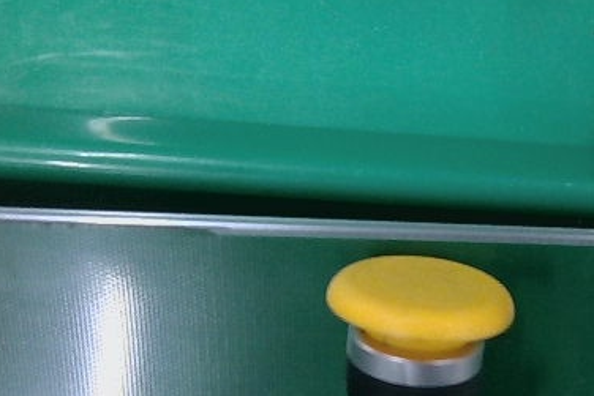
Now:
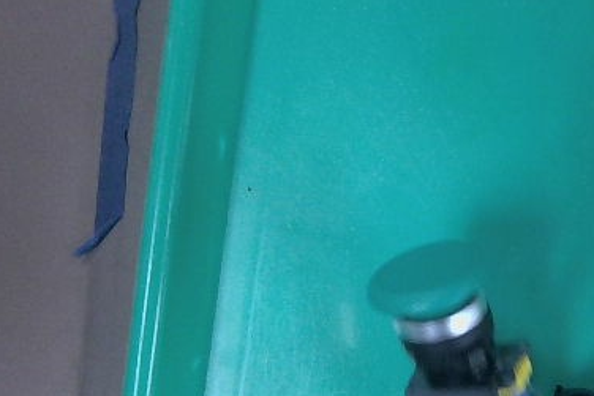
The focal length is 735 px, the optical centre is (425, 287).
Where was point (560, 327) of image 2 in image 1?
out of view
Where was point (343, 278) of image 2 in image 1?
out of view
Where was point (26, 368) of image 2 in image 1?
out of view
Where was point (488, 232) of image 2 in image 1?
out of view
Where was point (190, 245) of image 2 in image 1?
out of view
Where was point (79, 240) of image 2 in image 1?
out of view
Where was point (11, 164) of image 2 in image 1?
out of view
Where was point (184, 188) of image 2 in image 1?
out of view
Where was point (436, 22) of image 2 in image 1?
out of view
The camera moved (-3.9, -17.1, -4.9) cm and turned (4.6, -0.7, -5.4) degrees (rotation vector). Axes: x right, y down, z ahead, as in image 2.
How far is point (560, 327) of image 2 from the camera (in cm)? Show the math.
In image 1: out of view, so can't triangulate
Depth ≈ 27.2 cm
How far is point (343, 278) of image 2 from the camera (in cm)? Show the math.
In image 1: out of view, so can't triangulate
Depth ≈ 26.8 cm
